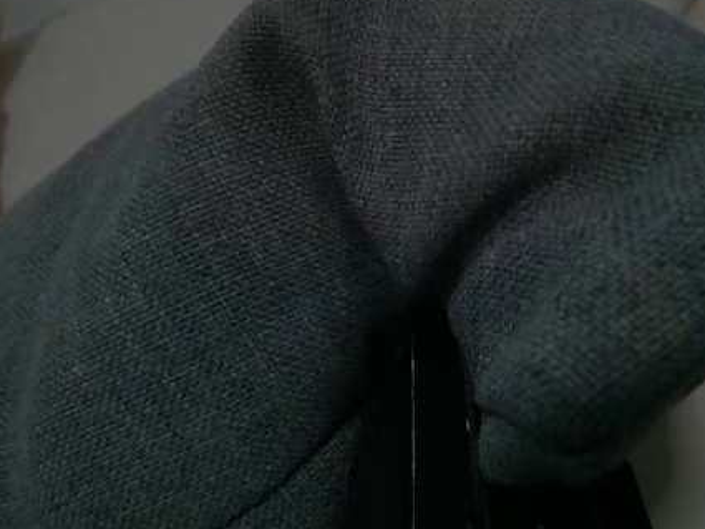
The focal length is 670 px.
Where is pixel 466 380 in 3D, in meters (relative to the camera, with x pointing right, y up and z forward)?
(0.014, -0.014, 0.079)

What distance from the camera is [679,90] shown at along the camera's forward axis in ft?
0.206

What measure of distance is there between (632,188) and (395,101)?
0.035 m

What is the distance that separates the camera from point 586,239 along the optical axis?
0.065m

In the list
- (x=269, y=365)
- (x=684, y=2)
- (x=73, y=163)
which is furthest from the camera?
(x=684, y=2)

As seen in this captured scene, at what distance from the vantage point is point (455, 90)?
0.080 metres

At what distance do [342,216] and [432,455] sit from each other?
0.118 ft

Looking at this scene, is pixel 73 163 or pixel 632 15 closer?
pixel 632 15

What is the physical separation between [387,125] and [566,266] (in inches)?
1.33

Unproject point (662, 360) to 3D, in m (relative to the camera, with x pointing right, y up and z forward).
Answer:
(0.029, -0.009, 0.060)

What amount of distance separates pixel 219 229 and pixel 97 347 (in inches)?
0.88

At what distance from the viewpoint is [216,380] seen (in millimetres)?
90

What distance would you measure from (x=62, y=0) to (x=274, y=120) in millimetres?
941

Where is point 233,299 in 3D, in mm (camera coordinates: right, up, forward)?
(-16, -4, 91)

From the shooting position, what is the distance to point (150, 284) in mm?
92

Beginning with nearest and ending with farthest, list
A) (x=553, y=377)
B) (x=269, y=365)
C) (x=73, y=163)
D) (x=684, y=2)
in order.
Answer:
(x=553, y=377)
(x=269, y=365)
(x=73, y=163)
(x=684, y=2)

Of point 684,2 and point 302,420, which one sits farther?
point 684,2

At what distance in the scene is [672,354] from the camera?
0.060m

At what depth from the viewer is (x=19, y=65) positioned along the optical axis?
28.09 inches

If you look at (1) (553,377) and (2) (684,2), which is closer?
(1) (553,377)

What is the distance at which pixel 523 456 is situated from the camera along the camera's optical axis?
6.8cm

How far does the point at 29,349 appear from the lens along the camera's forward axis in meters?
0.104

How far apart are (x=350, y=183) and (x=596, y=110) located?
37mm
